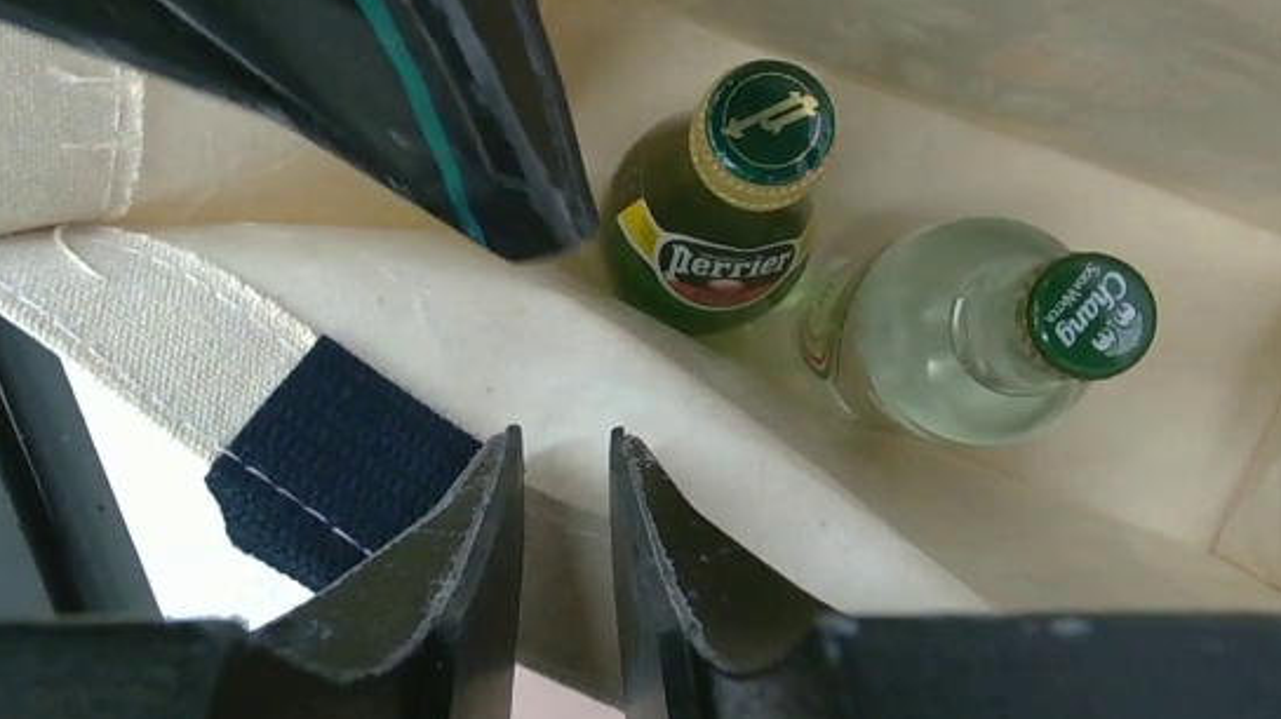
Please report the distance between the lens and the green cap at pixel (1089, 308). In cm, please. around 19.1 cm
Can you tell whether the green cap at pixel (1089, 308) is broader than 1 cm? yep
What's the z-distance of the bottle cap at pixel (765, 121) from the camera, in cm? around 17.6 cm
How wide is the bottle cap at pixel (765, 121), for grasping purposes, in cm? around 2.5 cm
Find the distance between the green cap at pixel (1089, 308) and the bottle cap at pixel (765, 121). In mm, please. around 81 mm
